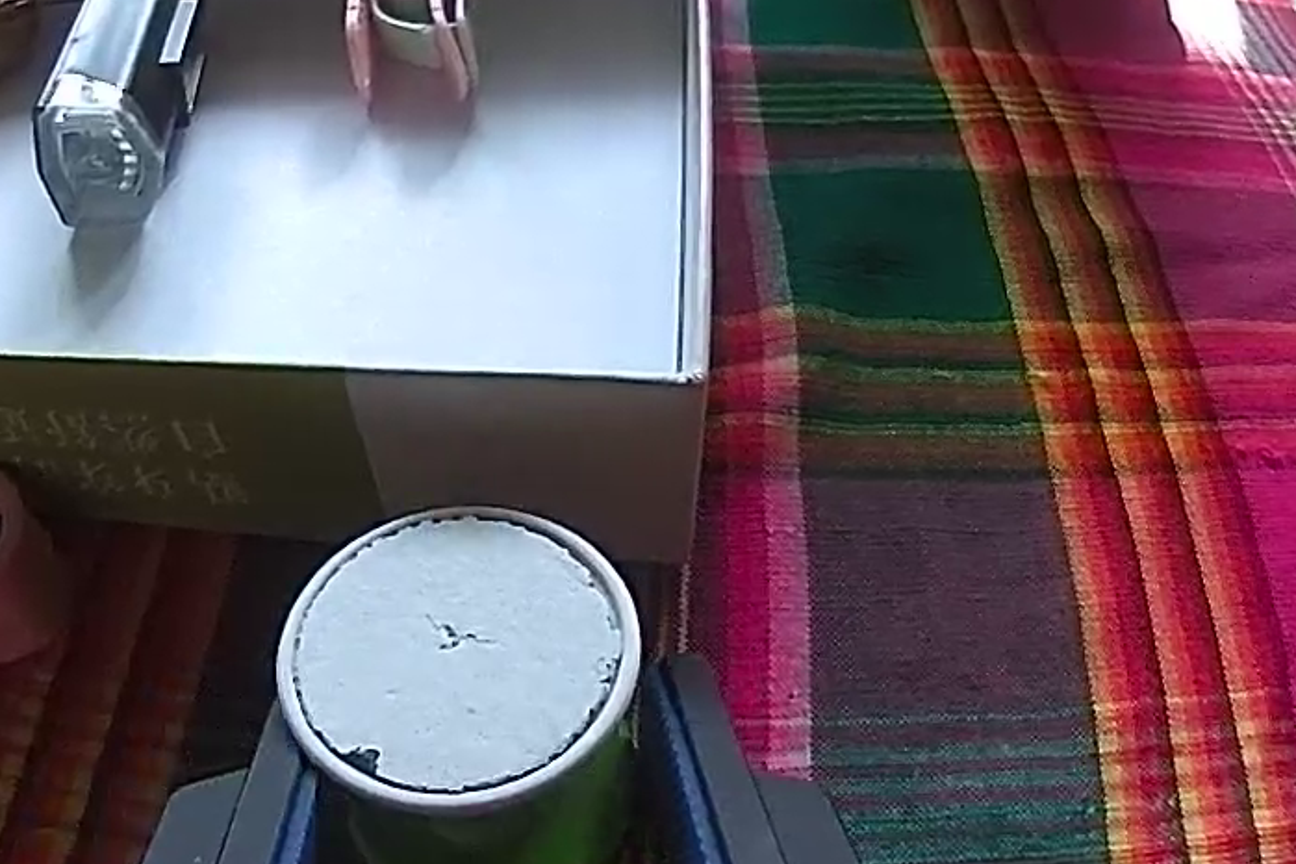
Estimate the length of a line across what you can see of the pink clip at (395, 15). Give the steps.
Real span ~ 2.3 cm
Endpoints: (345, 21), (467, 8)
Span in pixels = sqrt((467 - 345)**2 + (21 - 8)**2) = 123 px
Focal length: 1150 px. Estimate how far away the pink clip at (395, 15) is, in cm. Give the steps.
Depth = focal length * real span / span in pixels = 1150 * 2.3 / 123 = 21.5 cm
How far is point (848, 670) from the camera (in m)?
0.13
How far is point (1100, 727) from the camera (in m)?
0.12
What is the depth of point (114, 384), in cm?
12.8
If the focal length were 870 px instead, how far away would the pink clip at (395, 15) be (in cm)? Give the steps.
Depth = focal length * real span / span in pixels = 870 * 2.3 / 123 = 16.3 cm
